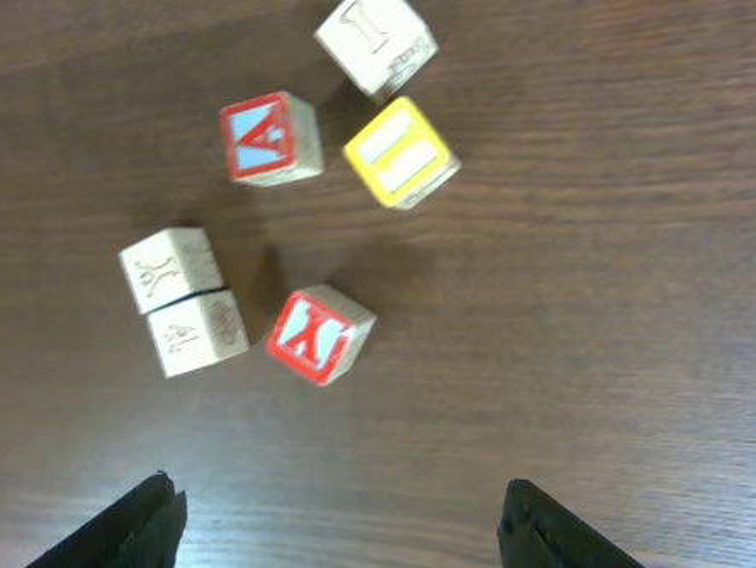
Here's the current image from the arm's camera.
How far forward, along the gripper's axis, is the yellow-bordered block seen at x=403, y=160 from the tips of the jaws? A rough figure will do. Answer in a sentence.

Moving straight along its axis, the tool tip reaches the level of the yellow-bordered block seen at x=403, y=160 after 14 cm.

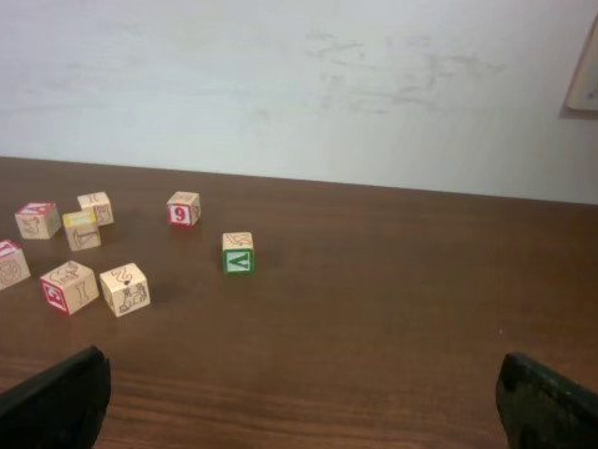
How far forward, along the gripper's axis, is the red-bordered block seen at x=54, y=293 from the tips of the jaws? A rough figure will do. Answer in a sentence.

Moving straight along its axis, the tool tip reaches the level of the red-bordered block seen at x=54, y=293 after 21 cm.

